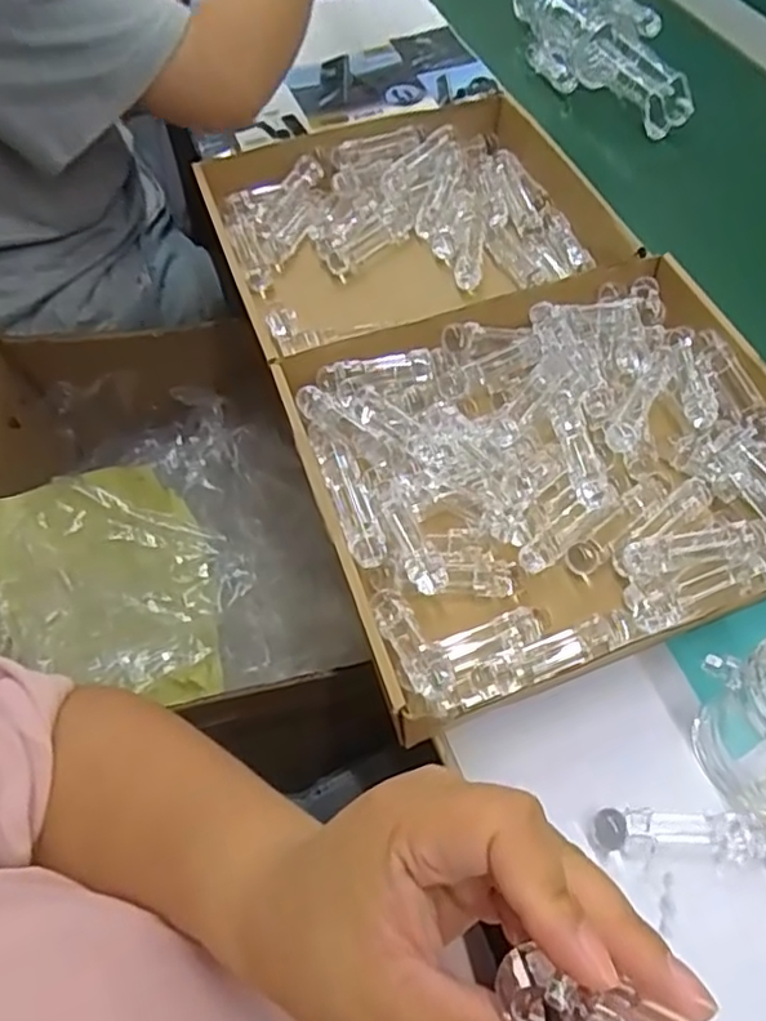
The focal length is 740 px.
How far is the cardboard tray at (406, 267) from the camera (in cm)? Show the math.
Endpoints: (226, 264), (578, 167)
Real size ~ 32.8 cm
Size in pixels = sqrt((578 - 226)**2 + (264 - 167)**2) = 365 px
Depth = focal length * real size / size in pixels = 740 * 32.8 / 365 = 66.5 cm
